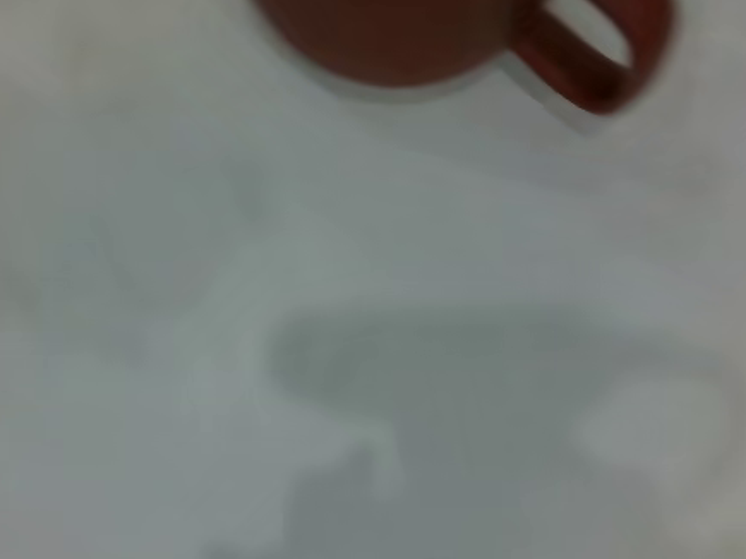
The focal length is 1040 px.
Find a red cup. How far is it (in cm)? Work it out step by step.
Pixel: (383, 12)
Endpoints: (273, 23), (673, 23)
Size in pixels = 673 - 273 = 400 px
Physical size ~ 11.3 cm
Depth = focal length * physical size / size in pixels = 1040 * 11.3 / 400 = 29.4 cm
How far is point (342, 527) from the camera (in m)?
0.320
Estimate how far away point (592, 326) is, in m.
0.327
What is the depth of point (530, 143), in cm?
32.9
